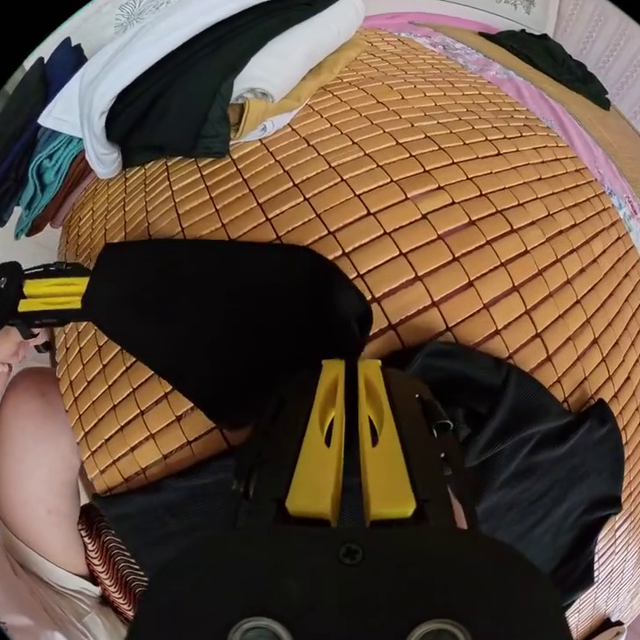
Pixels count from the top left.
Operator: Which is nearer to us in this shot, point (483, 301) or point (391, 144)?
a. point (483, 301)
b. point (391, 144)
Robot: a
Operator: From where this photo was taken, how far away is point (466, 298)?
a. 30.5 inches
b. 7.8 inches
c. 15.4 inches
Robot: b
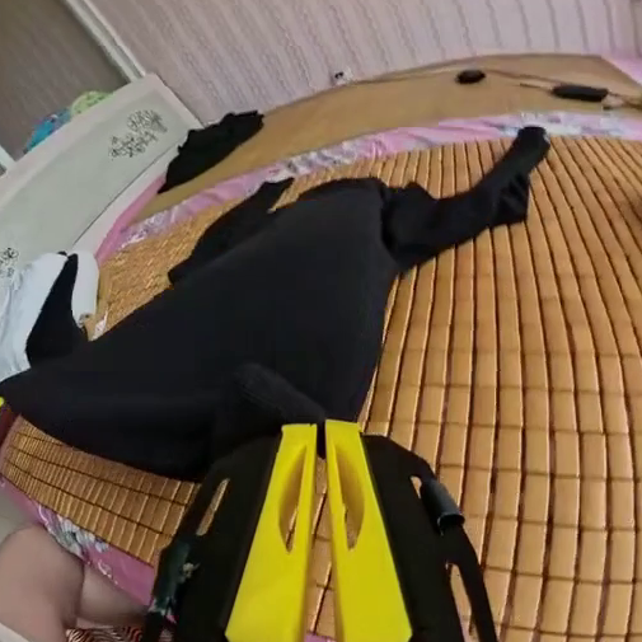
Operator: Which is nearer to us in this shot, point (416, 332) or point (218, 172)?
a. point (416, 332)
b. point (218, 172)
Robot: a
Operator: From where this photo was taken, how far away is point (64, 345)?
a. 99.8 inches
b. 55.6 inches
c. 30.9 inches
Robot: c
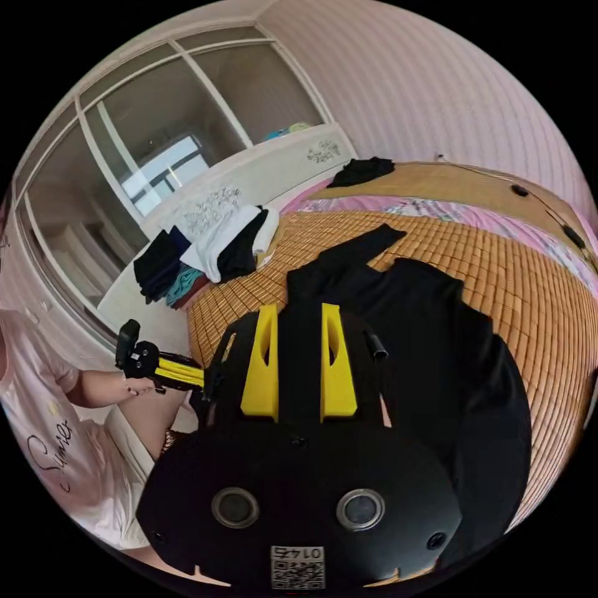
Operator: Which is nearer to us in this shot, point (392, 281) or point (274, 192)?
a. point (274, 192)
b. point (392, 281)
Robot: b
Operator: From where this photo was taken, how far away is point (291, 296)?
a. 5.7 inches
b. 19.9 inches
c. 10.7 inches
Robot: b
